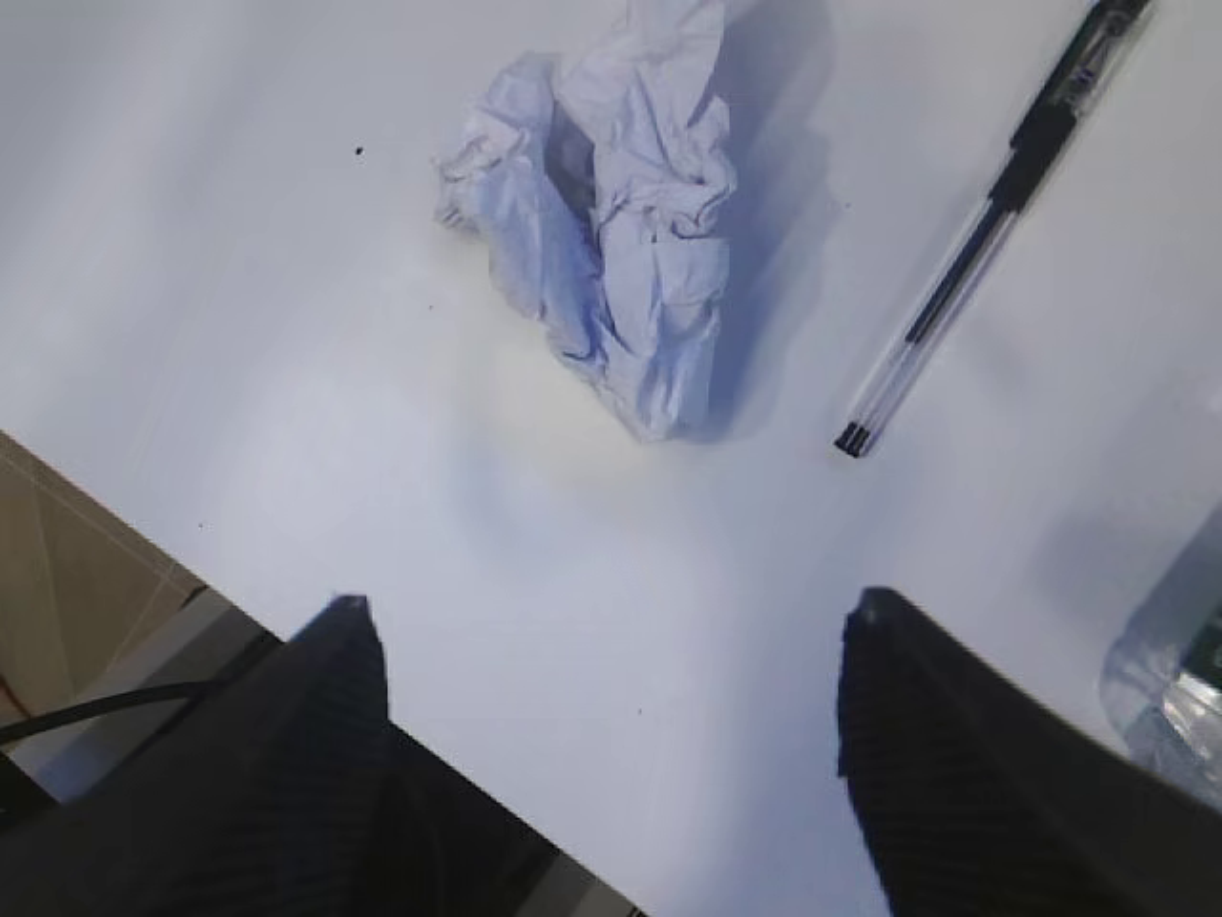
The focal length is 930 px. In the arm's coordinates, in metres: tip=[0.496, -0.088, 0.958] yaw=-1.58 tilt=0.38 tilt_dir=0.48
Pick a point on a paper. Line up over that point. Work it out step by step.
Paper: at (592, 172)
Where the gripper would land: (696, 452)
Error right in the picture: about -0.032 m
Error up in the picture: about 0.084 m
Picture right, in the arm's axes = (cos(yaw), sin(yaw)) = (cos(-1.58), sin(-1.58)) = (-0.009, -1.000)
Picture up, in the arm's axes = (-sin(yaw), cos(yaw)) = (1.000, -0.009)
Move = error right * picture right + error up * picture up = -0.032 * (-0.009, -1.000) + 0.084 * (1.000, -0.009) = (0.084, 0.031) m
Goal = tip + move = (0.496, -0.088) + (0.084, 0.031) = (0.580, -0.057) m
Distance to move = sqrt(0.084^2 + 0.031^2) = 0.090 m
Already lined up (within 0.02 m)? 0.090 >= 0.02, so no
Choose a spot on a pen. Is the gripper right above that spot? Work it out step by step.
Pen: at (1083, 67)
Where the gripper would land: (696, 452)
Error right in the picture: about 0.107 m
Error up in the picture: about 0.109 m
Picture right, in the arm's axes = (cos(yaw), sin(yaw)) = (cos(-1.58), sin(-1.58)) = (-0.009, -1.000)
Picture up, in the arm's axes = (-sin(yaw), cos(yaw)) = (1.000, -0.009)
Move = error right * picture right + error up * picture up = 0.107 * (-0.009, -1.000) + 0.109 * (1.000, -0.009) = (0.108, -0.108) m
Goal = tip + move = (0.496, -0.088) + (0.108, -0.108) = (0.604, -0.196) m
Distance to move = sqrt(0.108^2 + (-0.108)^2) = 0.153 m
Lined up (within 0.02 m)? 0.153 >= 0.02, so no
